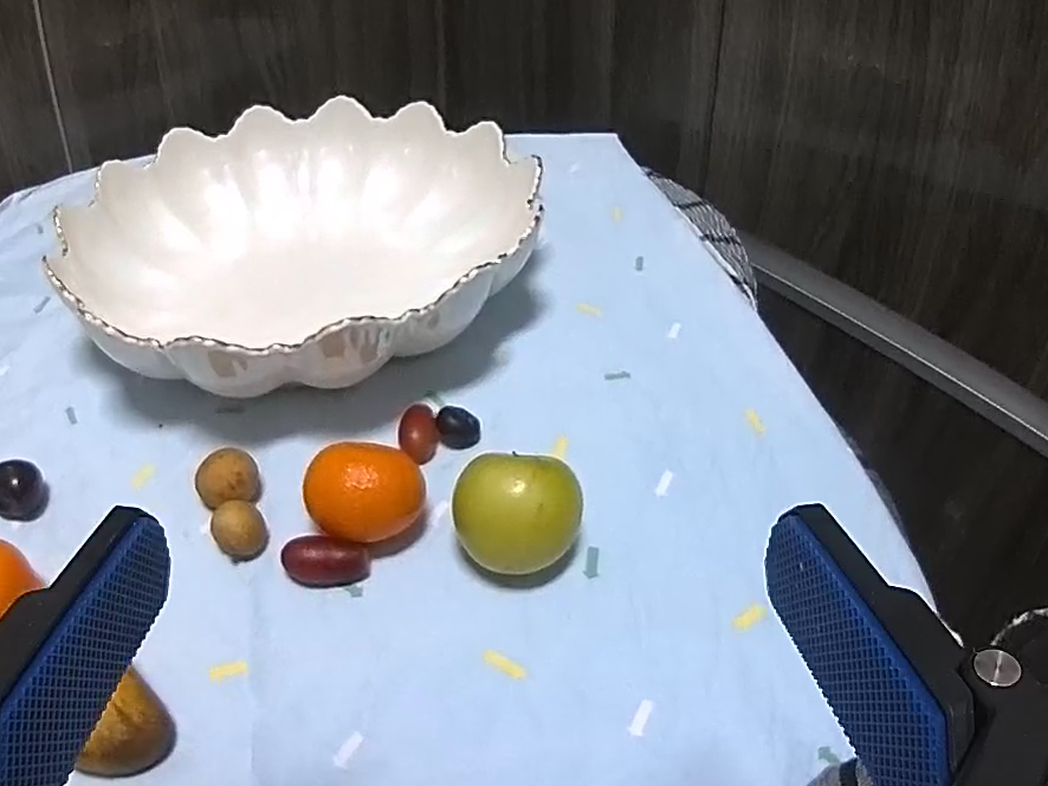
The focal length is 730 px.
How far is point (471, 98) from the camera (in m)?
0.826
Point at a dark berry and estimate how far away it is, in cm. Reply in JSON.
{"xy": [18, 489], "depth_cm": 27.3}
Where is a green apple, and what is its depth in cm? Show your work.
Pixel: (517, 506)
Edges: (452, 514), (581, 514)
Size in the image = 581 - 452 = 129 px
Physical size ≈ 4.6 cm
Distance from the camera = focal length * physical size / size in the image = 730 * 4.6 / 129 = 26.0 cm
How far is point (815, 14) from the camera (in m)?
0.443
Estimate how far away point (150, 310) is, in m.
0.401
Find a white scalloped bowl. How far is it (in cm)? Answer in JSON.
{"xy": [321, 249], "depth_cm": 46.3}
